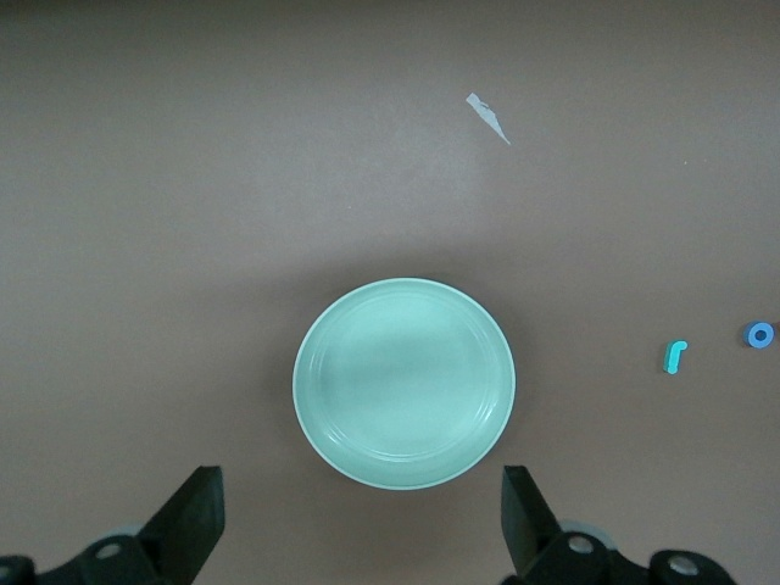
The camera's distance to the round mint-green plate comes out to 44 centimeters.
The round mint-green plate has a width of 20 centimeters.
